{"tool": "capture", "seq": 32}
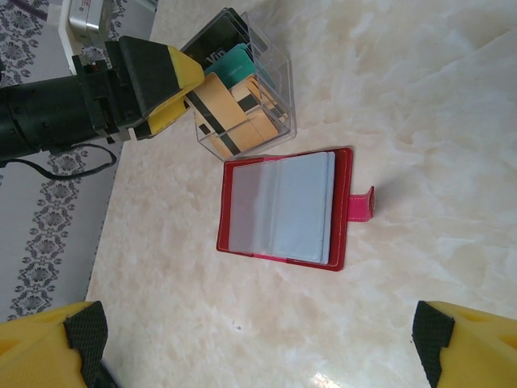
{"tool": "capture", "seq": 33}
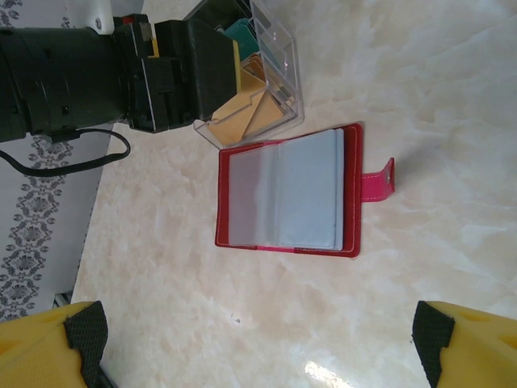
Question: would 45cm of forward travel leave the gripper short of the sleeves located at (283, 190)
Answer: No.

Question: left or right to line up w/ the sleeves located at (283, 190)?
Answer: Right.

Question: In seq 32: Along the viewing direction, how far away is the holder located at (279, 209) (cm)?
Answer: 30.5cm.

